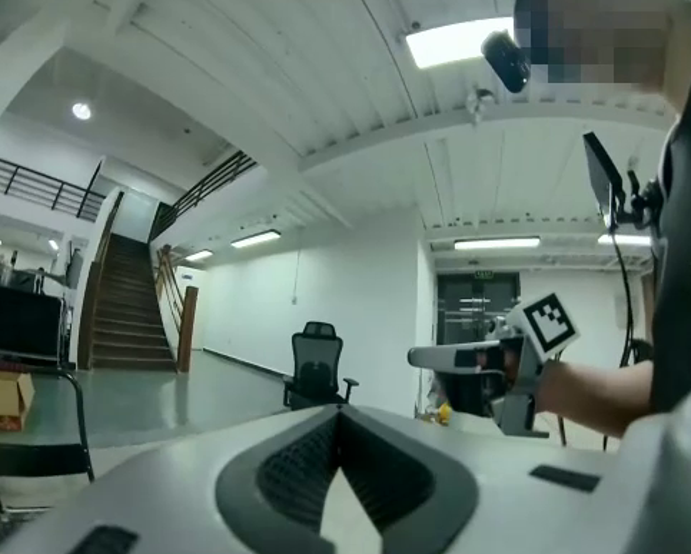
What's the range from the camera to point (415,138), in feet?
The range from the camera to point (415,138) is 5.2 feet.

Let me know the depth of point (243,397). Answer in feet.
Looking through the camera, point (243,397) is about 6.9 feet away.

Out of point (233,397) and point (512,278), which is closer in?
In this photo, of point (233,397) and point (512,278), the one closer to the camera is point (233,397).

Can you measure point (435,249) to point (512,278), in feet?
Taking depth into account, point (435,249) and point (512,278) are 6.7 feet apart.

